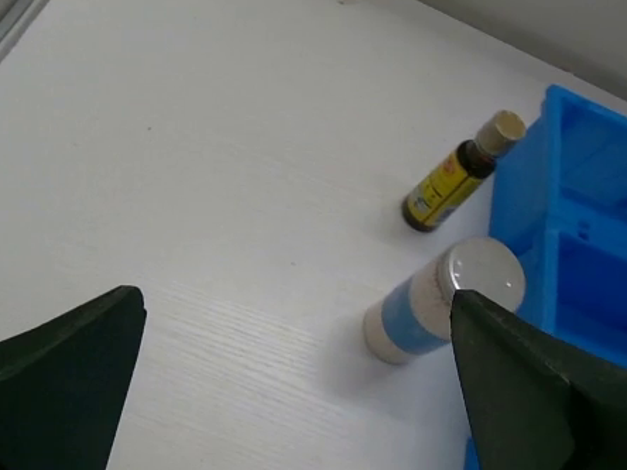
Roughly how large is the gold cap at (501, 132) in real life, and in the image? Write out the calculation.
Real size ≈ 3.7 cm
Endpoints: (483, 151), (518, 116)
Size in pixels = √((518 − 483)² + (151 − 116)²) = 49 px
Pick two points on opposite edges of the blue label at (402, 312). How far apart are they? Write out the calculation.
Real size ≈ 5.2 cm
Endpoints: (391, 291), (424, 352)
Size in pixels = √((424 − 391)² + (352 − 291)²) = 69 px
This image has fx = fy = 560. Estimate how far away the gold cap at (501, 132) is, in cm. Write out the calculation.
Distance = focal length × real size ÷ size in pixels = 560 × 3.7 ÷ 49 = 42.3 cm
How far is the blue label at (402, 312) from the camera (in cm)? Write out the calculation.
Distance = focal length × real size ÷ size in pixels = 560 × 5.2 ÷ 69 = 42.2 cm
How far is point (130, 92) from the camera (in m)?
0.508
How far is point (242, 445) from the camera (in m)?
0.415
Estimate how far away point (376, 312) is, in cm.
45.8
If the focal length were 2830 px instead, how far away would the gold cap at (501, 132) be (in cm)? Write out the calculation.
Distance = focal length × real size ÷ size in pixels = 2830 × 3.7 ÷ 49 = 213.7 cm
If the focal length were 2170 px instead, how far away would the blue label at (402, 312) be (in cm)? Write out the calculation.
Distance = focal length × real size ÷ size in pixels = 2170 × 5.2 ÷ 69 = 163.5 cm
